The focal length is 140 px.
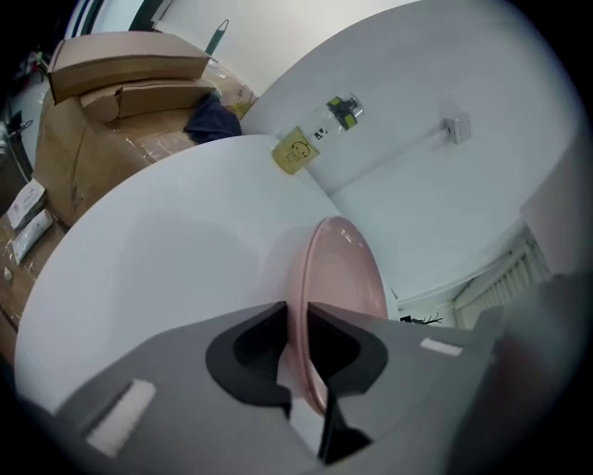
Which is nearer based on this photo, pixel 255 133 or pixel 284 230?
pixel 284 230

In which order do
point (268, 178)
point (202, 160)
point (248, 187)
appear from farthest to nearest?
point (268, 178) > point (248, 187) > point (202, 160)

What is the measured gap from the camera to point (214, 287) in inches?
3.87

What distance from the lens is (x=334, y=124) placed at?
190 millimetres

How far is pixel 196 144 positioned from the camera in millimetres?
181

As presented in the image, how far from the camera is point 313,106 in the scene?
258 millimetres

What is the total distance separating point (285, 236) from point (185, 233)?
0.122 metres

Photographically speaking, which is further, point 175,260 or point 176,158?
point 176,158

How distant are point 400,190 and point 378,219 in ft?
0.474

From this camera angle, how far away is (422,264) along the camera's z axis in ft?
2.499

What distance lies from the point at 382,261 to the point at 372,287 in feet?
2.096

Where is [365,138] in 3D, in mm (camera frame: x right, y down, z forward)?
(194, -265, 312)

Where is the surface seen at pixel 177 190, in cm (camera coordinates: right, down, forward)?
(-10.4, -4.0, 10.0)

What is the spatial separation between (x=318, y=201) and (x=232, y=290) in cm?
29.3

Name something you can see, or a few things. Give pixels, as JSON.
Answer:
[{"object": "pink plate", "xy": [347, 270]}]

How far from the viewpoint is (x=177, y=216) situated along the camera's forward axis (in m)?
0.094

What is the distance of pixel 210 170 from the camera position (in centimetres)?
13.4

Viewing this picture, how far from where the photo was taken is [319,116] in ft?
0.617
